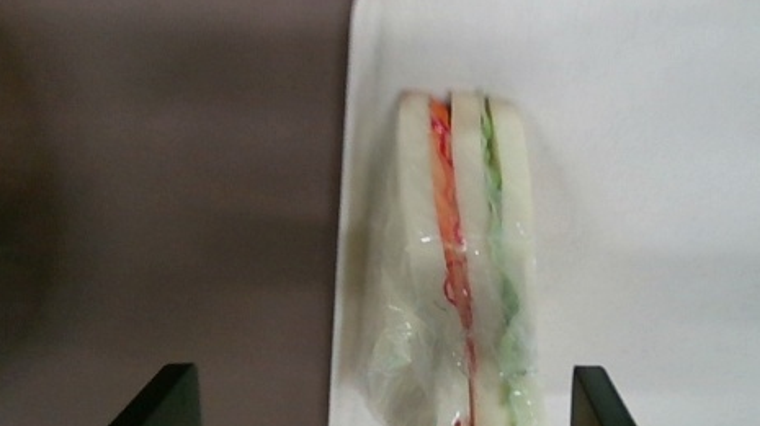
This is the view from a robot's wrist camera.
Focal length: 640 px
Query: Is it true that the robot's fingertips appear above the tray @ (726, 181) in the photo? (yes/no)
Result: no
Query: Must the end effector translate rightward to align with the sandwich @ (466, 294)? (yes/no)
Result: yes
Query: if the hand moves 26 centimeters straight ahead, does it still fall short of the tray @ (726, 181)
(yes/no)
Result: no
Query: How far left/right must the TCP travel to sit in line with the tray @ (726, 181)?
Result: right 13.5 centimeters
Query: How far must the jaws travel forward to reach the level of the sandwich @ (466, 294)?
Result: 5.5 centimeters
